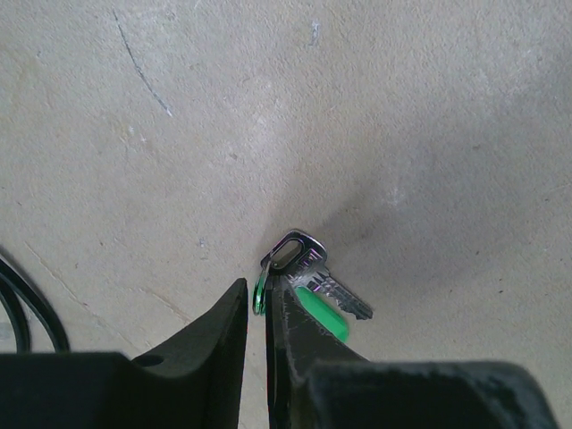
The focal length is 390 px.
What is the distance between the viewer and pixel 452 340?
164 millimetres

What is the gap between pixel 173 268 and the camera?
6.60 inches

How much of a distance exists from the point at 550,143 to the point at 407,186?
4.4 centimetres

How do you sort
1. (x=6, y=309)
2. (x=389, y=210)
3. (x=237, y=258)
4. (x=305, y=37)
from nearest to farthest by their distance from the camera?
1. (x=305, y=37)
2. (x=389, y=210)
3. (x=237, y=258)
4. (x=6, y=309)

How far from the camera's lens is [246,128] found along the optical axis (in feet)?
0.43

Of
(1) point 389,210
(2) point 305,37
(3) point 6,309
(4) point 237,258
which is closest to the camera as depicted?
(2) point 305,37

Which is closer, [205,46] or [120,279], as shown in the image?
[205,46]

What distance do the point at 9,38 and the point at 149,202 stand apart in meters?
0.07

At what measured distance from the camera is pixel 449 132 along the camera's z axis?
0.400 ft

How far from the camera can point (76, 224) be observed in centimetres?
16.4

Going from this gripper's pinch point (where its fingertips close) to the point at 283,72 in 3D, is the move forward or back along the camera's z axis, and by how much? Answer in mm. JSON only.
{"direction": "back", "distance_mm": 27}

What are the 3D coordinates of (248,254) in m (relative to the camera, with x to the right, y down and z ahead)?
(-0.016, 0.016, 0.158)

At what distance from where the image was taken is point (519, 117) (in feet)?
0.38

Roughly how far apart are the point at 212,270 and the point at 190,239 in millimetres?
17

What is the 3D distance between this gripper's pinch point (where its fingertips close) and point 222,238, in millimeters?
24

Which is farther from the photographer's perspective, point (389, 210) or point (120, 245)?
point (120, 245)

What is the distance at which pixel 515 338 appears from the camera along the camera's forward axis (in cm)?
15.8

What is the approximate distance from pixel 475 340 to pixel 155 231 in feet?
0.47

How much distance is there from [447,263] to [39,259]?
180mm

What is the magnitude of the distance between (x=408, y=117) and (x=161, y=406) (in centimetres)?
10.8

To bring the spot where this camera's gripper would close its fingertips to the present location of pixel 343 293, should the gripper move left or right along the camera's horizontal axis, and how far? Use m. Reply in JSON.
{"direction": "right", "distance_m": 0.033}

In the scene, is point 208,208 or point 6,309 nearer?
point 208,208

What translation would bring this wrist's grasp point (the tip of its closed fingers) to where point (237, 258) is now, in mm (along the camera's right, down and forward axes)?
(-11, -7, 12)

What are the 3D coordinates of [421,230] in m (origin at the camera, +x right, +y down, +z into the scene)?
(0.049, 0.006, 0.140)

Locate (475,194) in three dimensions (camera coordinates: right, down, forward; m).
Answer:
(0.065, -0.007, 0.131)

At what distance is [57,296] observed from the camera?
0.19 meters

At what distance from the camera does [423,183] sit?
13.2 cm
